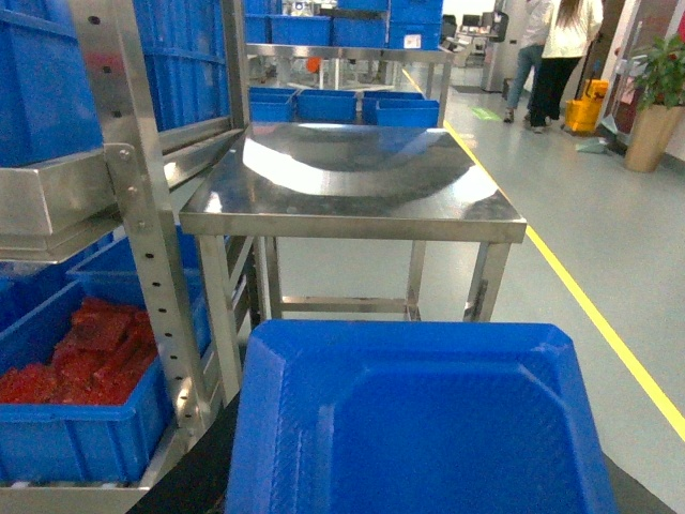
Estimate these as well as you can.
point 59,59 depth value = 57.3cm
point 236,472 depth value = 7.1cm
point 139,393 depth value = 70.2cm
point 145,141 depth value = 53.7cm
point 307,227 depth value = 67.9cm
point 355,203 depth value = 72.7cm
